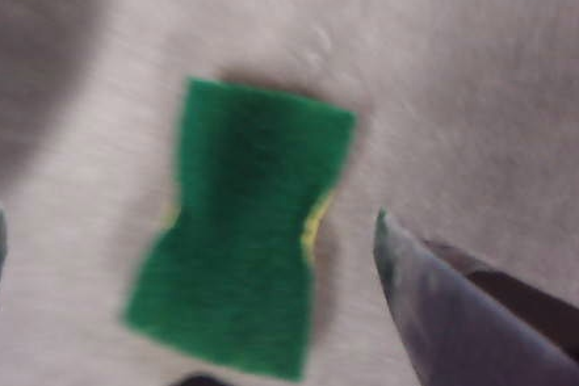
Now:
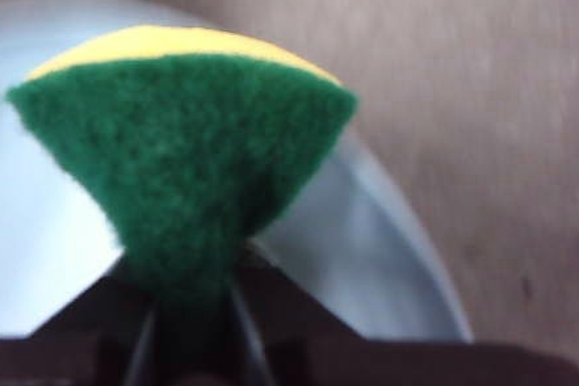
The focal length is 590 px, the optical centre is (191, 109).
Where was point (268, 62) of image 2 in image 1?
moved
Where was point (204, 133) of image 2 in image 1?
moved
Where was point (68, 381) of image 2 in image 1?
on the gripper
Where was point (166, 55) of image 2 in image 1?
moved
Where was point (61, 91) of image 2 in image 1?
moved
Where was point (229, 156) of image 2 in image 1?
moved
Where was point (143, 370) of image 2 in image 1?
on the gripper
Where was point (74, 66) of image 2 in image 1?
moved
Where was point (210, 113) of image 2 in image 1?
moved
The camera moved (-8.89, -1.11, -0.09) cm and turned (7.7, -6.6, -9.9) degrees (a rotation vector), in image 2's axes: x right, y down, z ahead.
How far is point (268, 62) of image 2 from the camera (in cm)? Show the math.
Match in image 1: it moved, so can't triangulate
Estimated depth: about 9.7 cm
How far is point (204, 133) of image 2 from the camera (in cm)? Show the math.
Match in image 1: it moved, so can't triangulate
Estimated depth: about 9.1 cm
